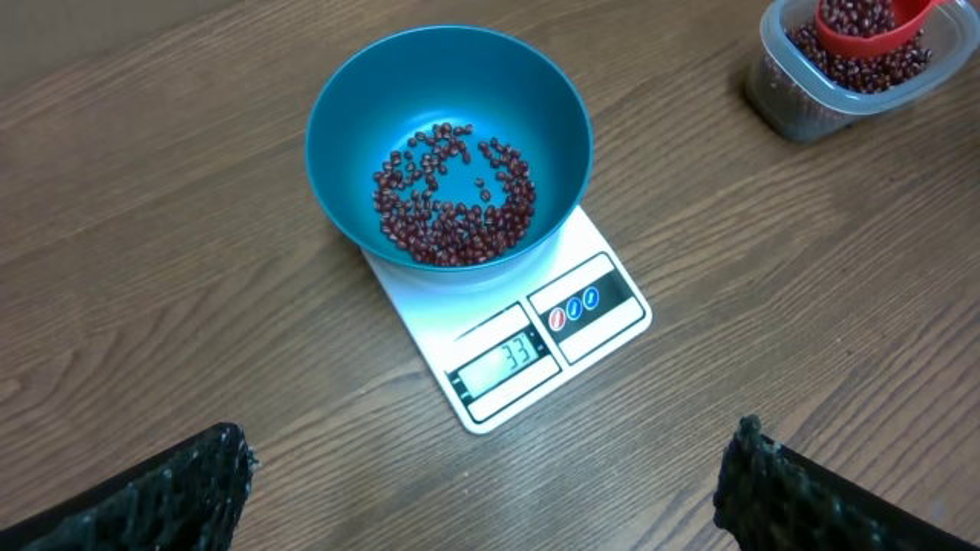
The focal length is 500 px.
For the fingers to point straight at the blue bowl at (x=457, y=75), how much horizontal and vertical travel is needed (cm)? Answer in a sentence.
Move 2.4cm left and 4.6cm up to align with the blue bowl at (x=457, y=75).
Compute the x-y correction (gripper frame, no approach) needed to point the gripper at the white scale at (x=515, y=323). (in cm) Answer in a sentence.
The in-plane displacement from the gripper axis to the white scale at (x=515, y=323) amounts to 1.6cm right and 10.5cm down.
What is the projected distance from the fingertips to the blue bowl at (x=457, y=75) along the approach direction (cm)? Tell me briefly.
Approx. 29.7cm.
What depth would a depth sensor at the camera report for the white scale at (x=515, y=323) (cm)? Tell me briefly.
Looks like 33.7cm.
